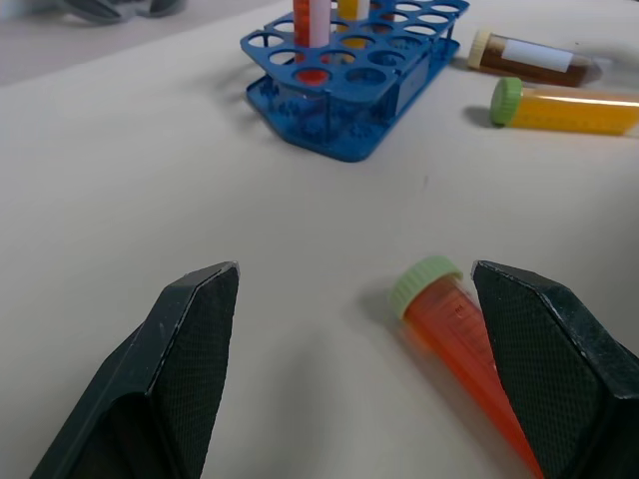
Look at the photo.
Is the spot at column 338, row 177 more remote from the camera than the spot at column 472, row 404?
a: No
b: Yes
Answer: b
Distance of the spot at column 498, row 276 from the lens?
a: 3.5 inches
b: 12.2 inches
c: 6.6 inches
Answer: a
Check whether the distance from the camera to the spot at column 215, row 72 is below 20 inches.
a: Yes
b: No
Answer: a
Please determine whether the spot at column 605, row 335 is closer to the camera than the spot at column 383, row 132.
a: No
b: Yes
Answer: b
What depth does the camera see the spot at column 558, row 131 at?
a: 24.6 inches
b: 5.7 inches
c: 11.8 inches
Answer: c
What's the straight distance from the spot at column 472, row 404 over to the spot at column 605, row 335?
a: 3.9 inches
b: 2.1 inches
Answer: a
